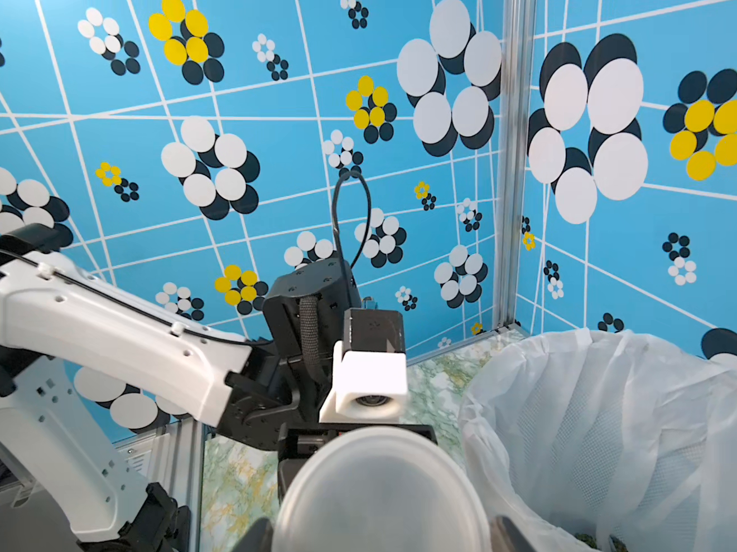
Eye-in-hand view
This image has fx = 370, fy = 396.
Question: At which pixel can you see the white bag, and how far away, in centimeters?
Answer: (626, 462), 40 centimetres

